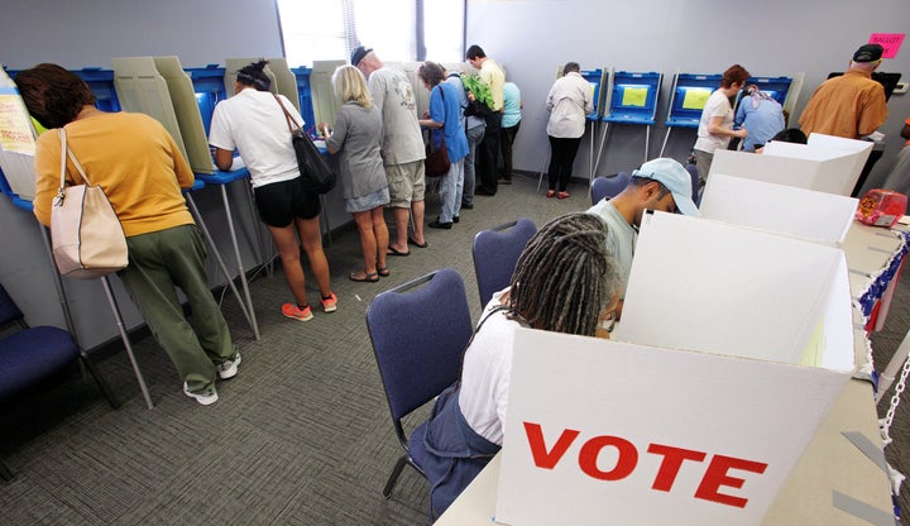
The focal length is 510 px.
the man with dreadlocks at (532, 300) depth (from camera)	1.23 m
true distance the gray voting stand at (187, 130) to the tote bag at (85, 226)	0.80 m
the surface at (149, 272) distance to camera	2.21 m
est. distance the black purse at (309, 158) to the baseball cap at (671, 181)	1.78 m
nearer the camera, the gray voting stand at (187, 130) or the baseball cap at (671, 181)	The baseball cap
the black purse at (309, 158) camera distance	2.70 m
